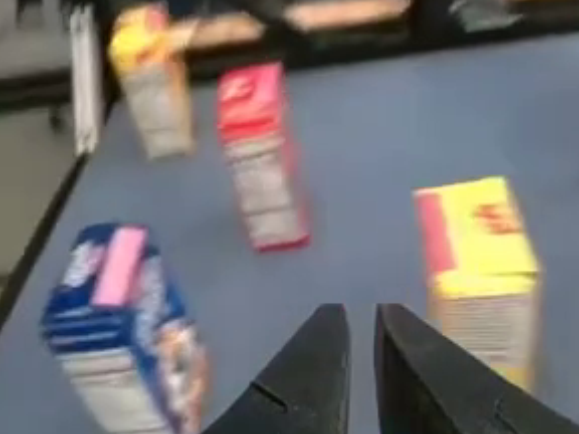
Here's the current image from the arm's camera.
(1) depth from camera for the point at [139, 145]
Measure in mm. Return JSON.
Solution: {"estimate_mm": 585}
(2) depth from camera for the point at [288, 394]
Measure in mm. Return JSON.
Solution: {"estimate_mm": 72}
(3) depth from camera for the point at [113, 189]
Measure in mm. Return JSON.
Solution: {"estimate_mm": 541}
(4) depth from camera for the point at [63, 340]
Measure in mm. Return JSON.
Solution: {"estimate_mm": 251}
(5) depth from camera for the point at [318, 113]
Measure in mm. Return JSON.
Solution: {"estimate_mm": 576}
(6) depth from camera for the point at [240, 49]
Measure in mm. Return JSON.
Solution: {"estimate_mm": 659}
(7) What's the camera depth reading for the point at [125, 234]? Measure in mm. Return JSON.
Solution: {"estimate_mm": 272}
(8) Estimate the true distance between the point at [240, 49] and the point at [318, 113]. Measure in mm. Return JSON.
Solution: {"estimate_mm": 135}
